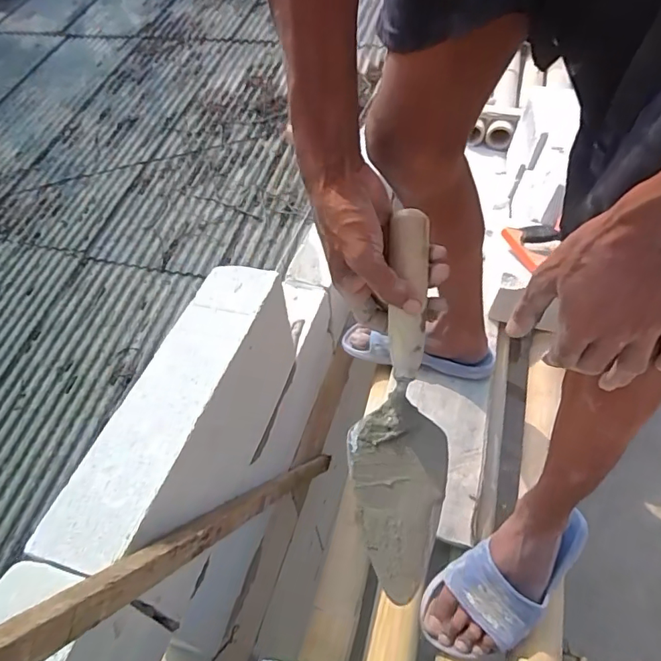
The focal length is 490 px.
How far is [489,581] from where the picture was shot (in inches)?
24.13

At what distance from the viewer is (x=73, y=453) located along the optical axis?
7.502 feet

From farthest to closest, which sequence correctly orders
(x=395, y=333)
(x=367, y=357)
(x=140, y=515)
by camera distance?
(x=367, y=357)
(x=140, y=515)
(x=395, y=333)

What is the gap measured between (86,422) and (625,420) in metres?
2.391

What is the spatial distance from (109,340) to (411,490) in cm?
242.0

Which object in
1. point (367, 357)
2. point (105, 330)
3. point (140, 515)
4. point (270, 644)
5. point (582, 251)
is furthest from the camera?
point (105, 330)

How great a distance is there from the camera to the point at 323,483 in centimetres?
126.7

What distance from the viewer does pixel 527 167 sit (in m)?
1.108

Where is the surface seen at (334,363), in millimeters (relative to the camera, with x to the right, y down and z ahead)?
(8, 73, 1112)

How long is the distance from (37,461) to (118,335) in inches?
26.97

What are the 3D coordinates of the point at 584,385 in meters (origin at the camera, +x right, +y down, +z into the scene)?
(0.243, 0.052, 0.471)

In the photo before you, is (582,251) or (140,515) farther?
(140,515)

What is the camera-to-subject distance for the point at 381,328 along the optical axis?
1.414 ft

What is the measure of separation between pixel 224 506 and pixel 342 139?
1.510ft

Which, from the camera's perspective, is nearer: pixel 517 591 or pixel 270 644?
pixel 517 591

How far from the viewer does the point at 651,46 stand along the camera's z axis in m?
0.314

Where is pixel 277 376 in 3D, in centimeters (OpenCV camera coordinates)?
(-8.1, 7.0, 74.8)

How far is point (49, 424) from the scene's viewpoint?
2.349 m

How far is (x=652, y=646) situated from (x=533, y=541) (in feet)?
6.649

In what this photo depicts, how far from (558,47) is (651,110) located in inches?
3.69

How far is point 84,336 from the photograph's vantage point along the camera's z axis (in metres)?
2.557

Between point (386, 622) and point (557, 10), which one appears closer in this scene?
point (557, 10)

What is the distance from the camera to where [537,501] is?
601 mm
